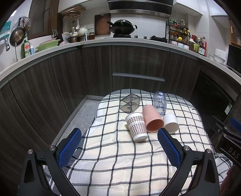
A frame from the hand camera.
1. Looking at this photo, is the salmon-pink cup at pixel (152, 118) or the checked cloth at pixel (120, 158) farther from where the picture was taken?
The salmon-pink cup
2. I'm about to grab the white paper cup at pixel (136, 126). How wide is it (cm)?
5.8 centimeters
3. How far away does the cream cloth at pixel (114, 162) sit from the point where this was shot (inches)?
9.7 inches
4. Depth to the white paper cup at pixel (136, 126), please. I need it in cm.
30.2 centimeters
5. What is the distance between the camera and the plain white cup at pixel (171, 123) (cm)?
30.2 centimeters
